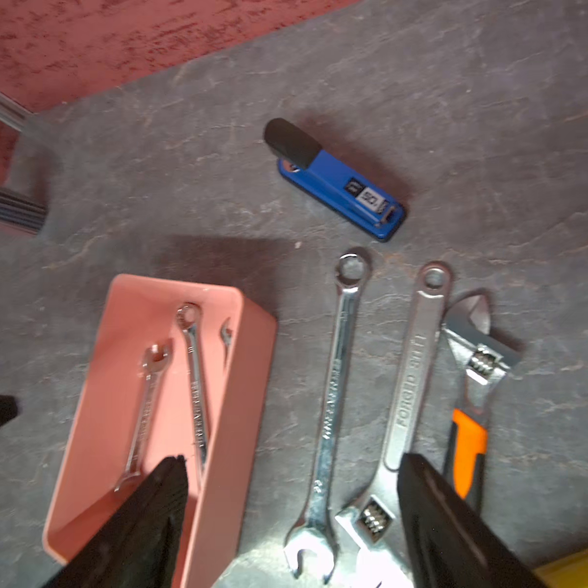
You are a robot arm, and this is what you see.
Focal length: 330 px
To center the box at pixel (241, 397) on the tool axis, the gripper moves 40 millimetres to the left and 110 millimetres down.
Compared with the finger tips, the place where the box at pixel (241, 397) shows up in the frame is higher.
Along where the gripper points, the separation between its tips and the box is 145 millimetres.
